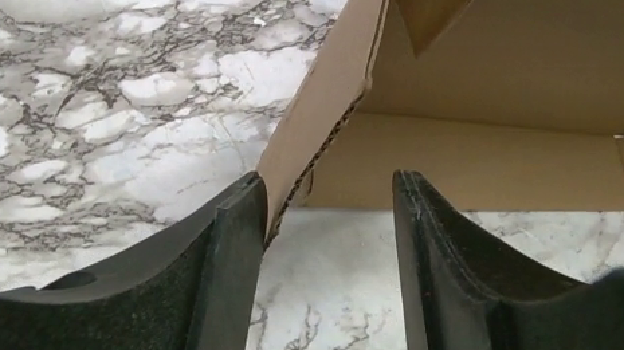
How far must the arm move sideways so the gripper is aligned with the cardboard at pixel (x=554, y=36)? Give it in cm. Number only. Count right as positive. 10.8
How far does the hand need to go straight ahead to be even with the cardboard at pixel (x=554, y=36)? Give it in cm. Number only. 11.6
